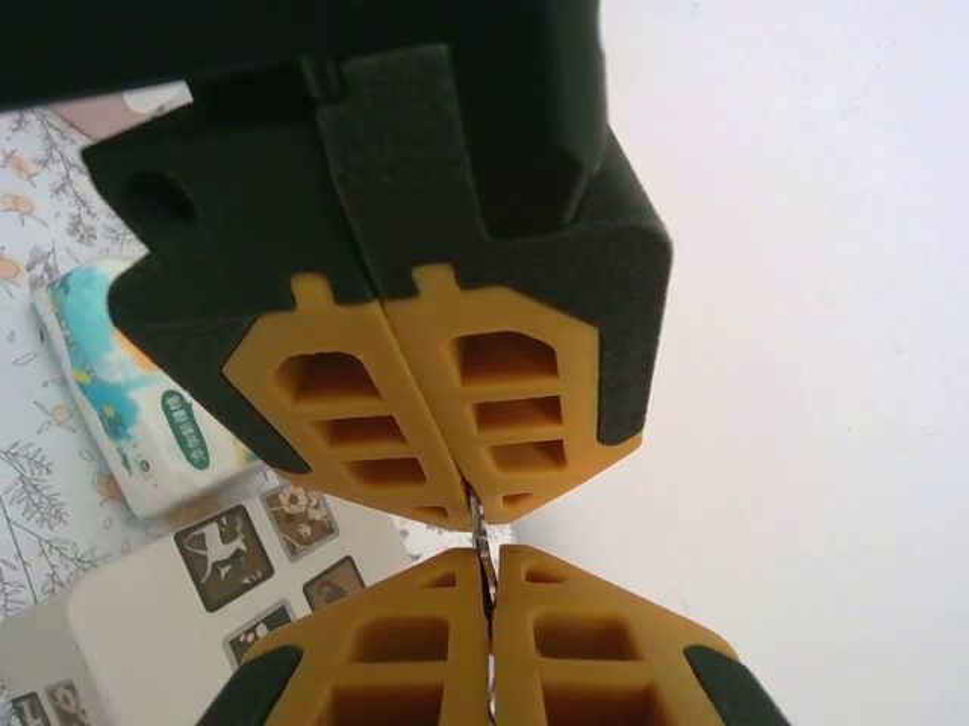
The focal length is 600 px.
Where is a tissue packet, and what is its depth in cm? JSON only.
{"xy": [132, 406], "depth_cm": 30.9}
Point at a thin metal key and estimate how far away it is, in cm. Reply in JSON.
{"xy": [480, 537], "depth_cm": 9.4}
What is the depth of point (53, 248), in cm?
36.1
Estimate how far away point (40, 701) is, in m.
0.246
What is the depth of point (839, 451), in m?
0.508
